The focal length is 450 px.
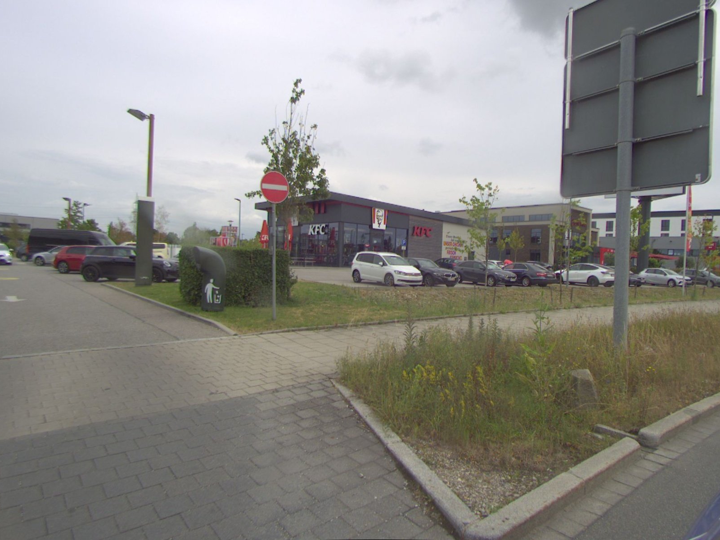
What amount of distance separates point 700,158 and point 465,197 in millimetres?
11002

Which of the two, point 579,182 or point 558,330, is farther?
point 579,182

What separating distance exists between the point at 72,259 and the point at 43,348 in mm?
20286

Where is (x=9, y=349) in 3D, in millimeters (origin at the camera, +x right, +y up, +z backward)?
(-4596, -1000, -6079)

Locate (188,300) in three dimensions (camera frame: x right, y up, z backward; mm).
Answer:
(-4180, -727, -11139)

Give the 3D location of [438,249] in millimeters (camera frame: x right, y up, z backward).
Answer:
(8821, 2130, -49306)

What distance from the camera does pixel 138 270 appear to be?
1551 centimetres

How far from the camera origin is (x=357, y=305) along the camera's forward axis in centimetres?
1179

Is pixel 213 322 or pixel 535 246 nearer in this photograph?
pixel 213 322

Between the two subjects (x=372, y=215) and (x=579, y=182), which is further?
(x=372, y=215)

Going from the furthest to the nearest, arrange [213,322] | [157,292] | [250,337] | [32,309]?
[157,292]
[32,309]
[213,322]
[250,337]

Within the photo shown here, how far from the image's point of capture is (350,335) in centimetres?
781

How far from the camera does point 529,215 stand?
66.5 metres

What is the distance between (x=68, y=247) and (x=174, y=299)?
53.3ft

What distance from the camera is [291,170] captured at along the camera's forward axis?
12251 mm

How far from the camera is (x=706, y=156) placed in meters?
6.61

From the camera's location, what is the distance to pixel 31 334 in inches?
277

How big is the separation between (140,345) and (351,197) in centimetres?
3552

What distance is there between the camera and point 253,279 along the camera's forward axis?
1139 cm

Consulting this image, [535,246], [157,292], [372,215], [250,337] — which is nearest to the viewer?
[250,337]

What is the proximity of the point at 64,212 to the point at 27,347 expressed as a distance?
2081 inches

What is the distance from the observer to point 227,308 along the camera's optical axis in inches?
403

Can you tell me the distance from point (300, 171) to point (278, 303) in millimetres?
3464
